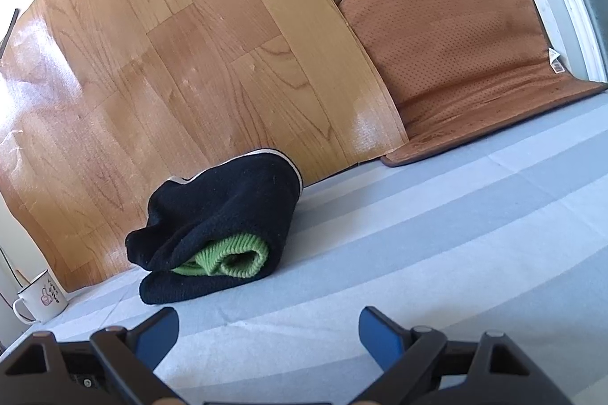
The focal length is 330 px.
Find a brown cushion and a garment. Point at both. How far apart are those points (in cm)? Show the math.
Brown cushion: pixel (457, 42), depth ≈ 35.3 cm
Garment: pixel (246, 199), depth ≈ 29.2 cm
Difference in the image plane ≈ 37.3 cm
Depth difference = 35.3 - 29.2 = 6.1 cm
Distance = sqrt(difference in the image plane^2 + depth difference^2) = sqrt(37.3^2 + 6.1^2) = 37.8 cm
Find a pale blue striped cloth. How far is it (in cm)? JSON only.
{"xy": [509, 231], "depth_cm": 16.1}
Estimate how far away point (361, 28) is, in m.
0.374
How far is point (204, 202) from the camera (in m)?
0.348
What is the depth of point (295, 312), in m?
0.211
